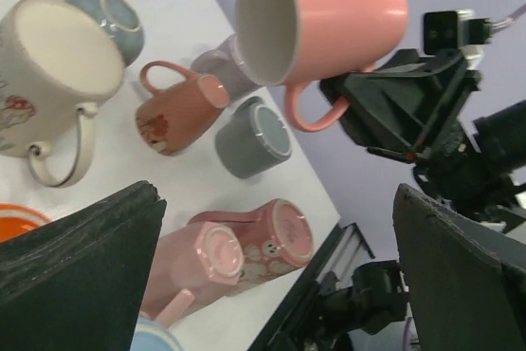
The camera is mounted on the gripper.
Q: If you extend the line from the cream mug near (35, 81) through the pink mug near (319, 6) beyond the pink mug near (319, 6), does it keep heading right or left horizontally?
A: right
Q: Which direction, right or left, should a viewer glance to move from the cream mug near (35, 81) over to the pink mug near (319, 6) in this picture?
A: right
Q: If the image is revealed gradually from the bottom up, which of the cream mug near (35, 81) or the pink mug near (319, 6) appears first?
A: the cream mug
